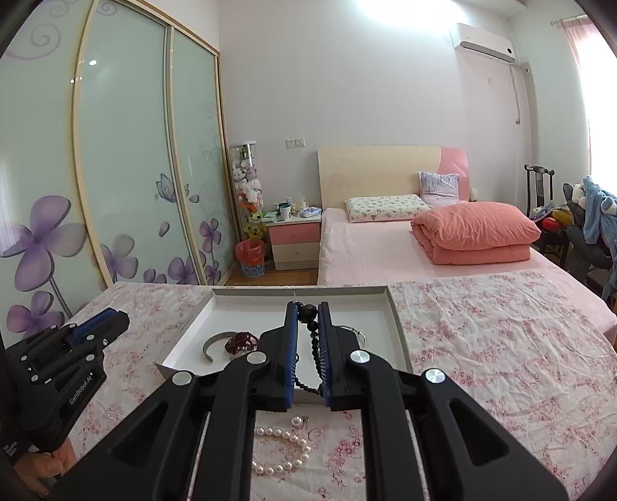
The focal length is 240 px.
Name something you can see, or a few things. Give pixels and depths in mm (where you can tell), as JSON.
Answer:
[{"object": "open silver cuff", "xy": [214, 344], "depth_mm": 341}, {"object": "dark bead bracelet", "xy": [313, 348]}, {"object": "pearl necklace", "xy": [285, 451]}, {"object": "tray", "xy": [395, 320], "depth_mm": 327}]

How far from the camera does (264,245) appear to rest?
2.150m

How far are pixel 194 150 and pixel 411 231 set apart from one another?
1.715m

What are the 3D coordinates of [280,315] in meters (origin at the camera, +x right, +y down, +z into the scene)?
(-0.048, 0.111, 0.403)

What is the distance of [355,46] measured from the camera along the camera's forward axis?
66.48 inches

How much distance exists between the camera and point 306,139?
2101 millimetres

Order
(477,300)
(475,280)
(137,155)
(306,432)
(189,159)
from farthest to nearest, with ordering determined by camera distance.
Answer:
1. (189,159)
2. (137,155)
3. (475,280)
4. (477,300)
5. (306,432)

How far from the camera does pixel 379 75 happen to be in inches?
70.30

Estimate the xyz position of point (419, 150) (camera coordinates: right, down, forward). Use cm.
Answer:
(102.8, -93.2, 196.4)

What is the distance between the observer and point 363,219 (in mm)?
1798

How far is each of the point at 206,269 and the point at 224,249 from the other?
0.375m

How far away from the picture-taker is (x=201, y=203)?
1.754m

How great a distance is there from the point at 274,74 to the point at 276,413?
2.495 meters

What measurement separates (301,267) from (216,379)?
2103 millimetres

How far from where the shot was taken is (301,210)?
7.086ft

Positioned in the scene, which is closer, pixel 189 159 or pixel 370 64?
pixel 189 159

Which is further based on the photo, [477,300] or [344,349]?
[477,300]

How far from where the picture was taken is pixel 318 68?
5.959ft
